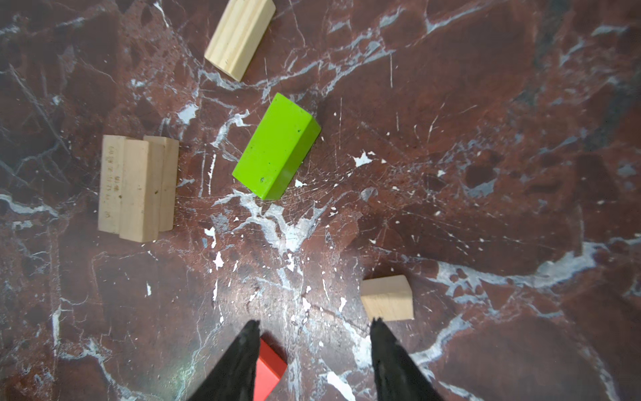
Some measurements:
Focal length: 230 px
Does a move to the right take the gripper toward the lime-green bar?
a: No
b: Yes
a: No

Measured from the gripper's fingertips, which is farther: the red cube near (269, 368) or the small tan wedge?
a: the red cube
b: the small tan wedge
a: the red cube

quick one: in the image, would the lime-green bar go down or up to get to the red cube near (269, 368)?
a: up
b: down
b: down

